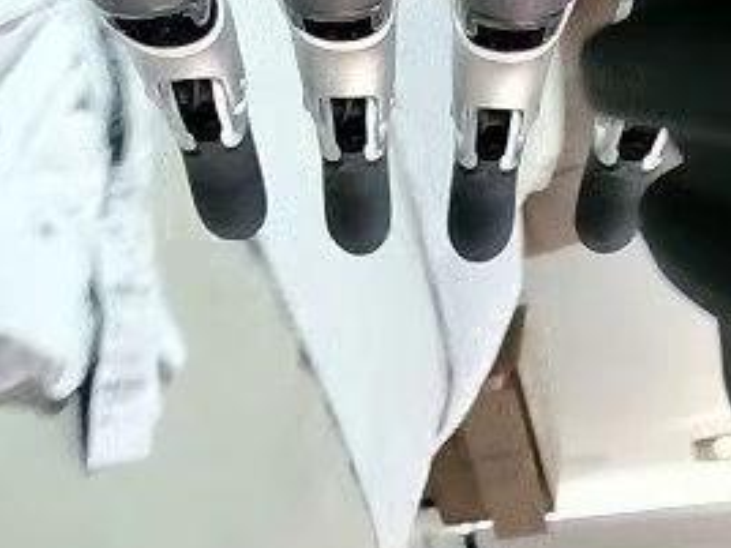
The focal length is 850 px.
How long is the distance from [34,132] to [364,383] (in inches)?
15.33

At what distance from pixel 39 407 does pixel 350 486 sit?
315 mm

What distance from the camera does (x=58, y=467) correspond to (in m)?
0.34

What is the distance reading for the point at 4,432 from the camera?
1.055ft

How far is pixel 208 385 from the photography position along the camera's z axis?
0.46 meters

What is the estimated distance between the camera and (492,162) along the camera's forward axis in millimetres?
163

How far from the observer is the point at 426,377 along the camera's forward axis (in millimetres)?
875

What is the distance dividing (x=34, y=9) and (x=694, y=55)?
0.33 m

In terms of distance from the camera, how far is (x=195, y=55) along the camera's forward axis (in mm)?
136

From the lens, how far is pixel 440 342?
955 mm

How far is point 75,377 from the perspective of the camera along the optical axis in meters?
0.34

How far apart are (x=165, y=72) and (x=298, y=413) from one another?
42.9 cm

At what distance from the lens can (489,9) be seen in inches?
5.21

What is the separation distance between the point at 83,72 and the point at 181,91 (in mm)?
230

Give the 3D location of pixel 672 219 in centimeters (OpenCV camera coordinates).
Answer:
(2.3, -0.4, 6.3)

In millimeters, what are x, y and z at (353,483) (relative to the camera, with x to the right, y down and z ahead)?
(-9, 156, 619)

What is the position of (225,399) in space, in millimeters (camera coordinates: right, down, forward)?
(-77, 69, 467)
